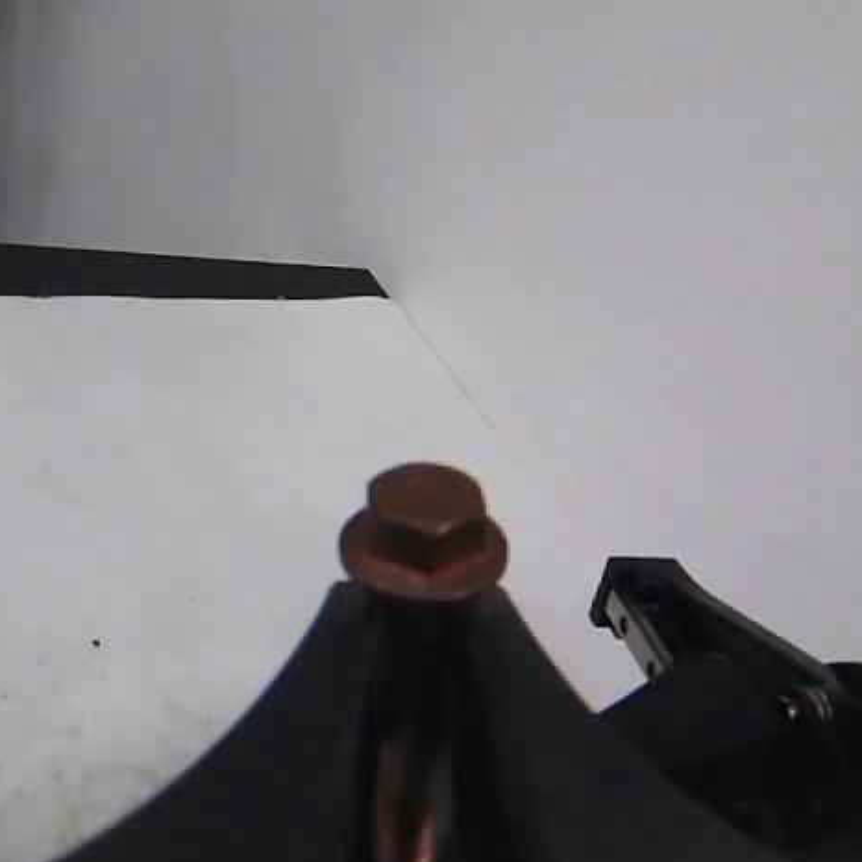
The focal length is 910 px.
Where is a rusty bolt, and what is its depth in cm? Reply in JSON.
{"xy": [426, 541], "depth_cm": 10.1}
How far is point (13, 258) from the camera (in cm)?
56.5
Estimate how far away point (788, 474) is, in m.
0.689
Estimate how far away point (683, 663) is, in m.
0.174
